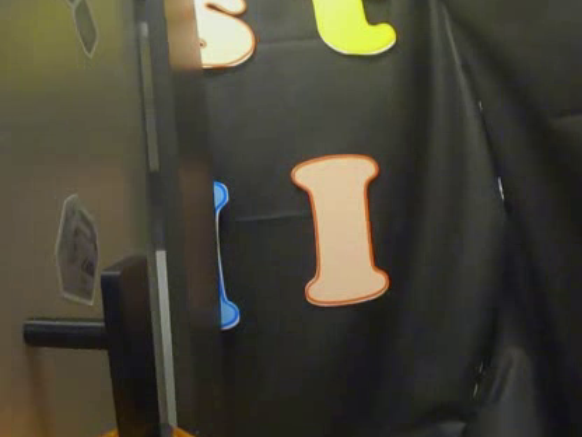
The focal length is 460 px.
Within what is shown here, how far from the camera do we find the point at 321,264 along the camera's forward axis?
85.2 cm

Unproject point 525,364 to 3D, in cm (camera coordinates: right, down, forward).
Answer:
(49.8, 30.8, 78.9)

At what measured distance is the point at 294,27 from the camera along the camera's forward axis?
88.0cm

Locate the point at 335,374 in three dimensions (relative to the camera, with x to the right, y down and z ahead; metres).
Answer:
(0.104, 0.348, 0.863)

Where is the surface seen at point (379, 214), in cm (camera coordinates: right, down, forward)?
(17.7, -0.9, 88.1)

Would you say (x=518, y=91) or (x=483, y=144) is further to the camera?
(x=483, y=144)

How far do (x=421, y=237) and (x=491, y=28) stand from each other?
489mm

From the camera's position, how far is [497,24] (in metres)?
0.725

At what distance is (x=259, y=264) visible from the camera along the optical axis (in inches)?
32.79

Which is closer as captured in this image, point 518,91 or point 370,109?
point 518,91

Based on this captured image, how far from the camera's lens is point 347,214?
2.829 ft

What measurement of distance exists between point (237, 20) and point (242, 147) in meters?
0.313

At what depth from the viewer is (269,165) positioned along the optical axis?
84.5 centimetres

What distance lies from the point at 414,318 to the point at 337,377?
20.4 centimetres

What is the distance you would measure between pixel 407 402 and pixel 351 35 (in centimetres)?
87.2

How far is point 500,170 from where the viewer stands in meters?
0.845

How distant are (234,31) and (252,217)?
431 millimetres

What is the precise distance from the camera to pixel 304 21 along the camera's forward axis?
2.902ft

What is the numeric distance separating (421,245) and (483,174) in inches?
8.38

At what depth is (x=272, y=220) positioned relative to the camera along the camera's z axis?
0.840 meters
